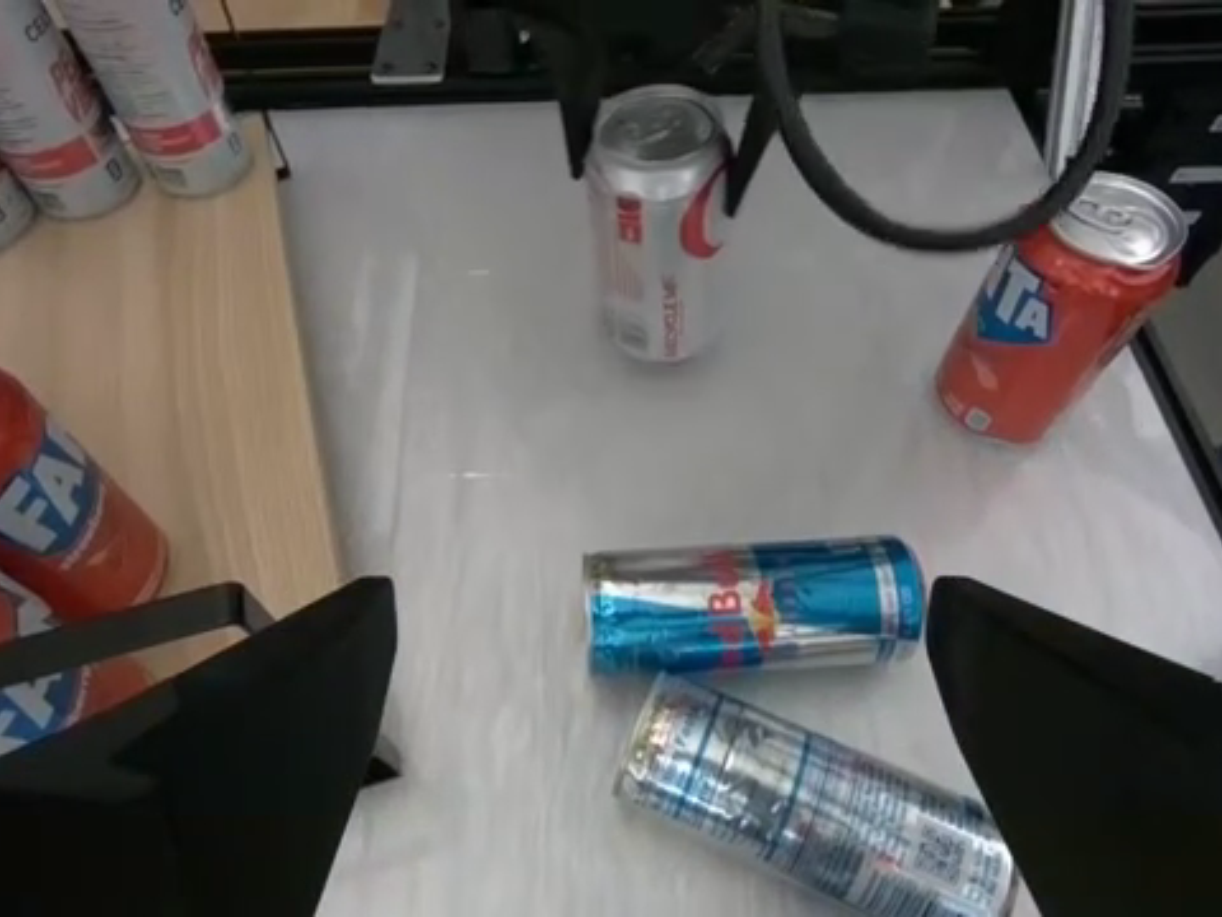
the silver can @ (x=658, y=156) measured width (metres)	0.06
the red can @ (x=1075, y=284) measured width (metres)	0.06
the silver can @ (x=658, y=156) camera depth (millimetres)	335
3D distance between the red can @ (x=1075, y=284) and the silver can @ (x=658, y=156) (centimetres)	18
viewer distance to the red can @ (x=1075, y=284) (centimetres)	33
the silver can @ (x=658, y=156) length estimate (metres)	0.13
